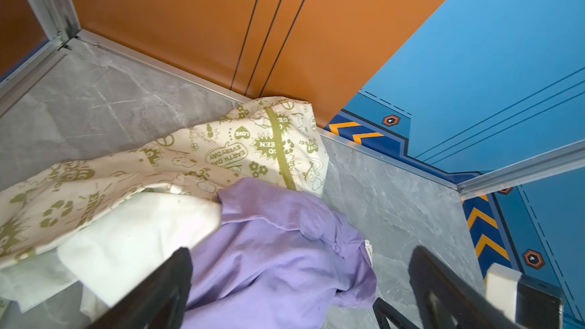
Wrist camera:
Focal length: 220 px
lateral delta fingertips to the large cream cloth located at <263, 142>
0.077 metres to the left.

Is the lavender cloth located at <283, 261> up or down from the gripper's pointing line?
Down.

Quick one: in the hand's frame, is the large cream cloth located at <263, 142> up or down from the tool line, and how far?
0.129 metres down.

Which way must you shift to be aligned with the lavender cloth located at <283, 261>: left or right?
Left.

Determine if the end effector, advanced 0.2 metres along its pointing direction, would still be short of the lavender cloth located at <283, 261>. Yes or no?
No.

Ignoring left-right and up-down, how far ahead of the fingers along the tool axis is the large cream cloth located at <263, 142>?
0.331 metres.

